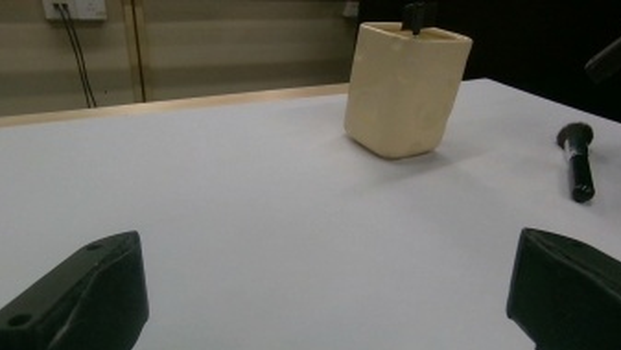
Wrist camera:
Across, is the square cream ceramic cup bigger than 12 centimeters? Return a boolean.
false
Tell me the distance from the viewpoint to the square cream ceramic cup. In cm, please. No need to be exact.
It's roughly 33 centimeters from the lens.
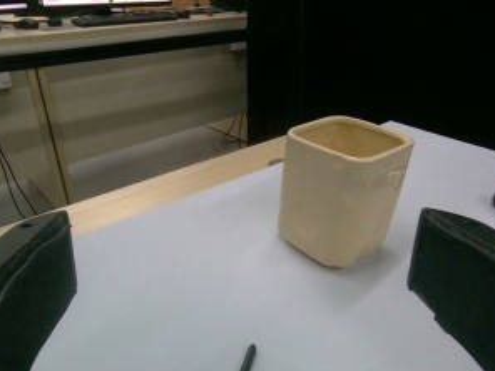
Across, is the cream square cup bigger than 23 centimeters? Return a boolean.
false
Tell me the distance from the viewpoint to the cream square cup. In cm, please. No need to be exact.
It's roughly 28 centimeters from the lens.
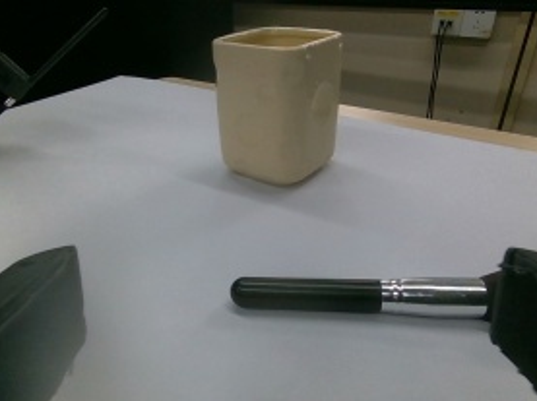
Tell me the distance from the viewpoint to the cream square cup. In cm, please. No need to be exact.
It's roughly 29 centimeters from the lens.
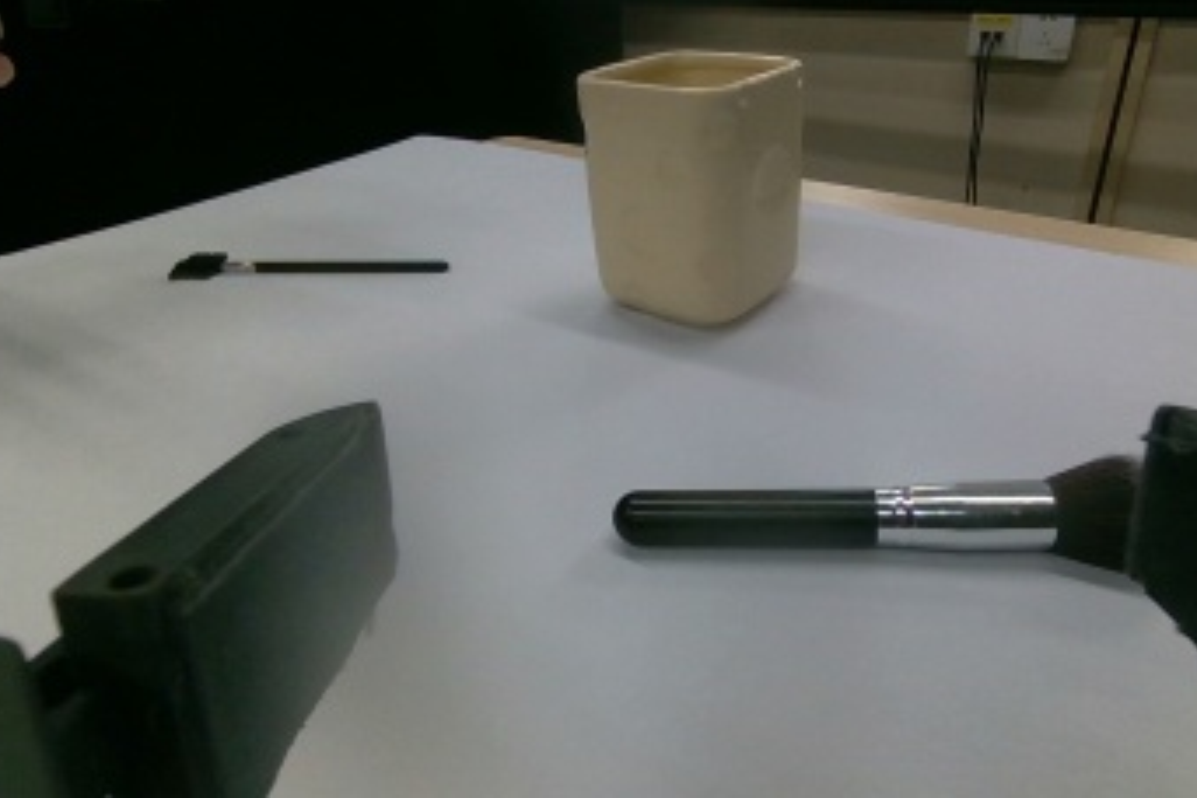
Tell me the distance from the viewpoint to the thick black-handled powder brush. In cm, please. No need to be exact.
It's roughly 21 centimeters from the lens.
